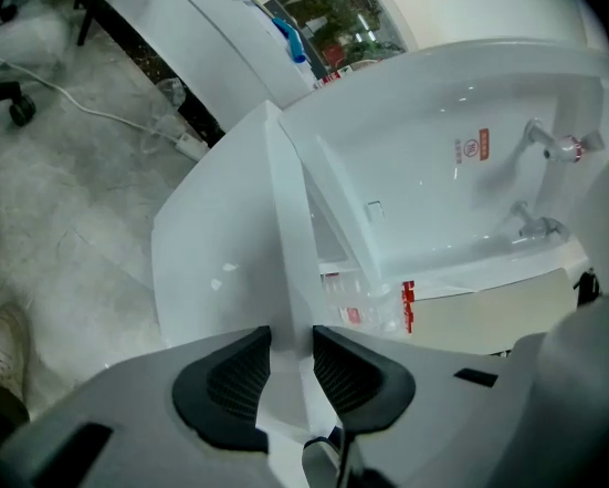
The depth of the spot at pixel x=408, y=219 exceeds that of the spot at pixel x=398, y=162 by 52 millimetres.
The estimated depth of the spot at pixel x=233, y=120 from the camera is 408 millimetres.
The spot at pixel x=171, y=151 lies at roughly 373 millimetres from the camera.
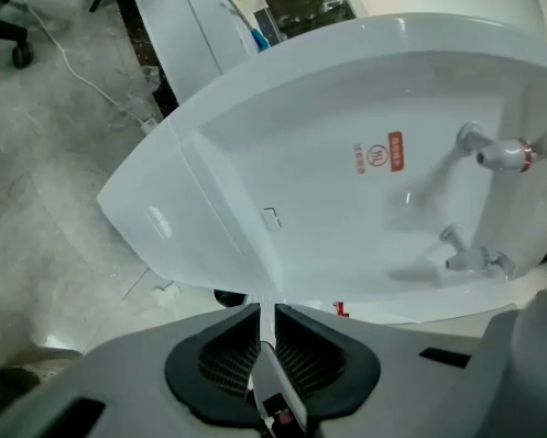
The depth of the spot at pixel x=182, y=296 exceeds that of the spot at pixel x=293, y=142 by 353 millimetres.
The estimated depth of the spot at pixel x=167, y=174 from the camera is 157 millimetres.
The spot at pixel x=154, y=334 lies at roughly 61 millimetres from the camera.
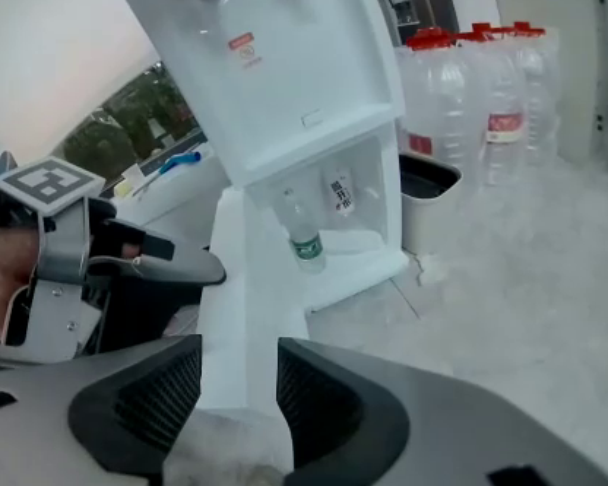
The depth of the spot at pixel x=260, y=95 exceeds that of the spot at pixel x=70, y=209 by 174 millimetres.
The estimated depth of the spot at pixel x=339, y=153 from the camera is 479 millimetres.
The spot at pixel x=179, y=155 lies at roughly 583 millimetres from the camera.
